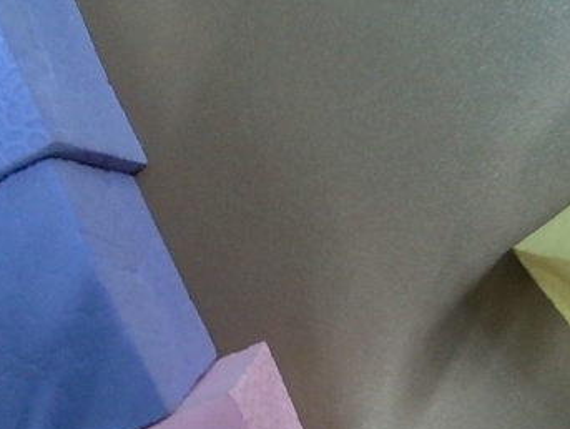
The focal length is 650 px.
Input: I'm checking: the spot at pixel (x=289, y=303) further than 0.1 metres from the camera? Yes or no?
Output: yes
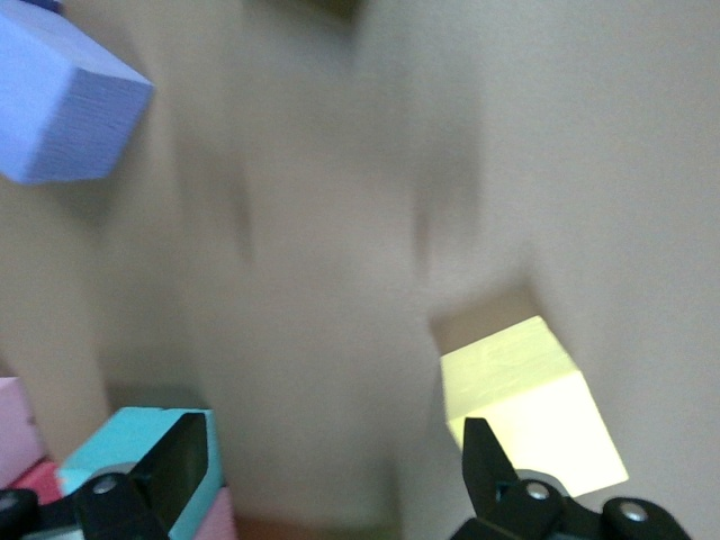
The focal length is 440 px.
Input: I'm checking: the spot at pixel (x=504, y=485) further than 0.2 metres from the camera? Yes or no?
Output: no
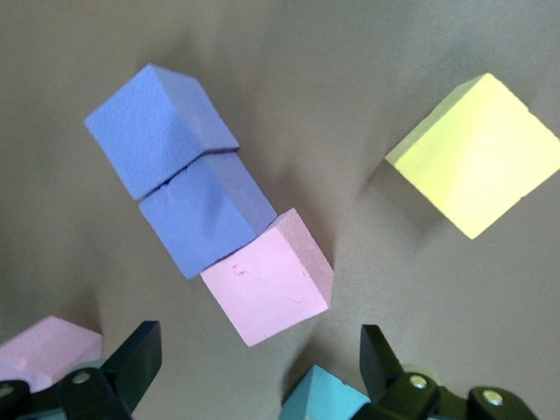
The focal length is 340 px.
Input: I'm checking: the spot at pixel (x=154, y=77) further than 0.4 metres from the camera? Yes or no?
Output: no
